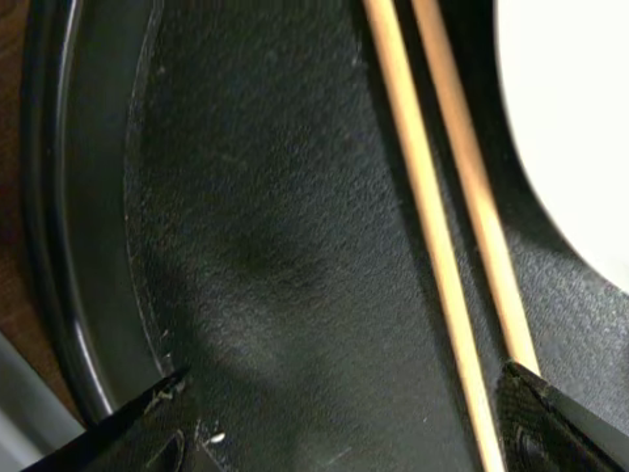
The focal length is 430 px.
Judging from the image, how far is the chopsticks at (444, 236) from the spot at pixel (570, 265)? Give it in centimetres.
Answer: 4.5 cm
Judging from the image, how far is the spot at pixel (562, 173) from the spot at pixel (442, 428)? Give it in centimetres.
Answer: 9.8 cm
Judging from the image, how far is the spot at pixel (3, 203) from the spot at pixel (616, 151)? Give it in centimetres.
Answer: 17.7 cm
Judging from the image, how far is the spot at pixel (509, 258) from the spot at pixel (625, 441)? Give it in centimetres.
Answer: 7.5 cm
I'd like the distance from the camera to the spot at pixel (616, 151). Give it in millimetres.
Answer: 117 mm
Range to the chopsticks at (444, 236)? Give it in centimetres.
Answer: 12.2 cm
